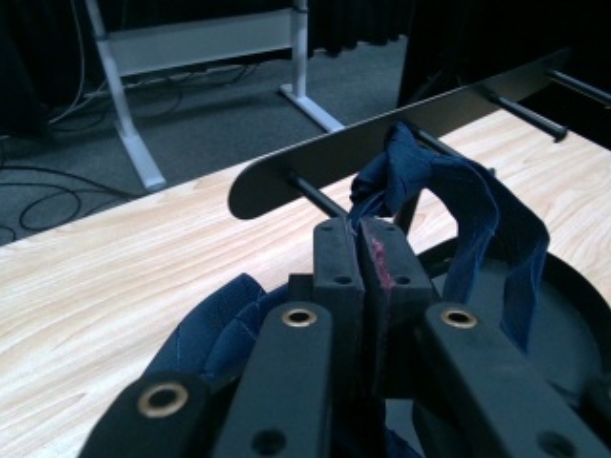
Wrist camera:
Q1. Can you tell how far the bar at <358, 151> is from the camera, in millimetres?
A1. 165 mm

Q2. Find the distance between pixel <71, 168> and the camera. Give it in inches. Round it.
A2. 59 in

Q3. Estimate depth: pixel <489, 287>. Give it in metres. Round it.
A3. 0.35 m

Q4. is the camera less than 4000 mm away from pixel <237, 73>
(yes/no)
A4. yes

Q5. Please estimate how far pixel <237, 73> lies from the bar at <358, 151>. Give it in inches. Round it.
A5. 81 in

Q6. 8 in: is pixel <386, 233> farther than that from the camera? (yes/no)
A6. no

